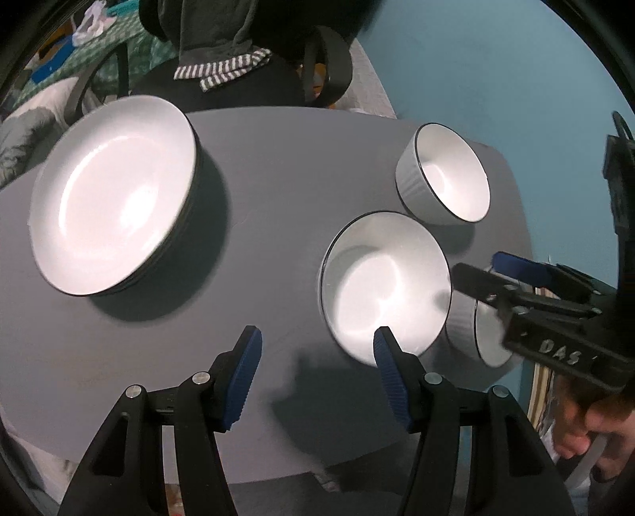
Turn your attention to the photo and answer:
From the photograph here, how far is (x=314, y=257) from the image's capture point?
21.0 centimetres

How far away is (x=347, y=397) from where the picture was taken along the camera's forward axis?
0.200 metres

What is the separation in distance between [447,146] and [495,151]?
0.731ft

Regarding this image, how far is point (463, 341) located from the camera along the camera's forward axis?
7.96 inches

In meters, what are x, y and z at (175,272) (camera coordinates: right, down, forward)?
(-0.115, 0.005, 0.176)

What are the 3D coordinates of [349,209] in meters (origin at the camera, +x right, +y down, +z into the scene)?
(0.031, -0.054, 0.225)

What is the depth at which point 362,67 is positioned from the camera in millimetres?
690

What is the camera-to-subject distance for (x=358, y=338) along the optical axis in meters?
0.201

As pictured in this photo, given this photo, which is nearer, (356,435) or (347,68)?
(356,435)

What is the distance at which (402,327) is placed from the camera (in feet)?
0.624

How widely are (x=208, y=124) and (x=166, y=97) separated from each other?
411 millimetres

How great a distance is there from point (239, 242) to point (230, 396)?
0.472 ft

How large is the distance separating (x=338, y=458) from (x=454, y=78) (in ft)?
2.384

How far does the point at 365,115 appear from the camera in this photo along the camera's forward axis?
25.0cm

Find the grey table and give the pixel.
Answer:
[278,166]

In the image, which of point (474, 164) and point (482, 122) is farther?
point (482, 122)

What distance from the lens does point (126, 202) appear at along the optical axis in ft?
0.512

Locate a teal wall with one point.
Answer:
(496, 71)

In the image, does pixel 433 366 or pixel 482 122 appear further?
pixel 482 122
